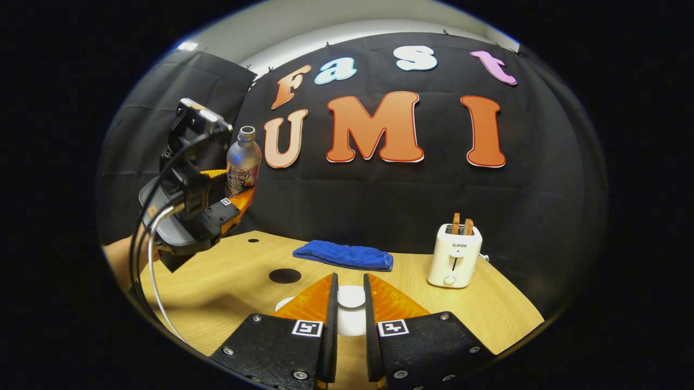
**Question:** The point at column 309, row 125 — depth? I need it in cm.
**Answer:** I'd estimate 70.6 centimeters.

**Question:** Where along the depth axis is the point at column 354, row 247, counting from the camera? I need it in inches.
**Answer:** Around 25.5 inches.

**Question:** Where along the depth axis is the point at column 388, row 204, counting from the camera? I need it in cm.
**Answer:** It's 61.2 centimeters away.

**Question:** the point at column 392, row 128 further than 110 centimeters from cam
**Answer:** No.

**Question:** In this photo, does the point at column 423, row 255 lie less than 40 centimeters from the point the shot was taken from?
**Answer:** No.

